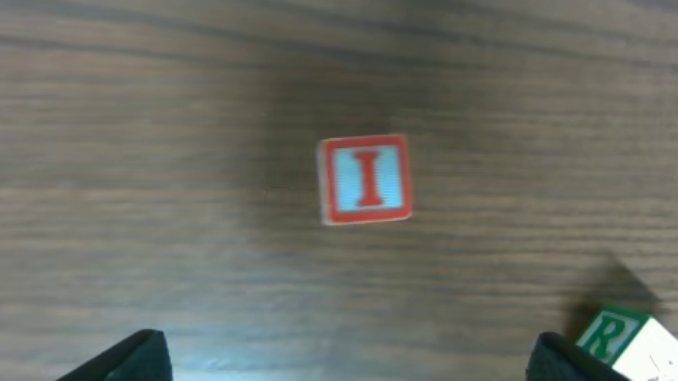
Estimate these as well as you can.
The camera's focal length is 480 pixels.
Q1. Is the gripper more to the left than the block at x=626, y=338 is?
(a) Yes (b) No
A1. a

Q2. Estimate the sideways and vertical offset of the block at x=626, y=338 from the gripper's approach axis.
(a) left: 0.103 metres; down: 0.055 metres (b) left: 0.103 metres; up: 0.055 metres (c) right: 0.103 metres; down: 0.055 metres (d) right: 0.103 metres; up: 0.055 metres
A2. c

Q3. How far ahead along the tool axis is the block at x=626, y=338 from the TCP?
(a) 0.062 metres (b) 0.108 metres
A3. a

